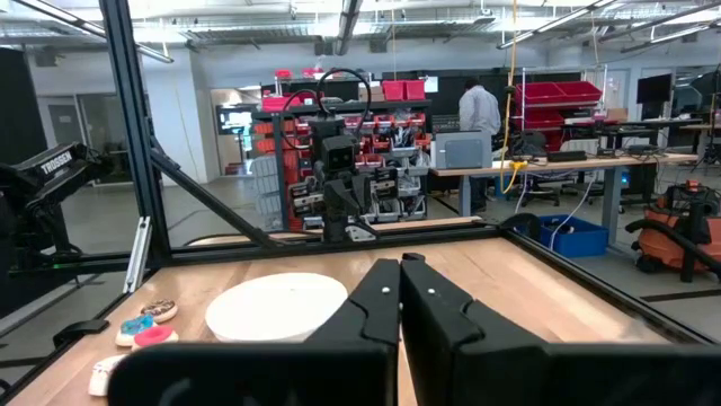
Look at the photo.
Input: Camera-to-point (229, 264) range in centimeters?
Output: Approximately 71cm
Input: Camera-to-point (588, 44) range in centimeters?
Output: Approximately 466cm
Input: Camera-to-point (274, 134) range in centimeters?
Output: Approximately 240cm
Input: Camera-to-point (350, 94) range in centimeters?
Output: Approximately 252cm
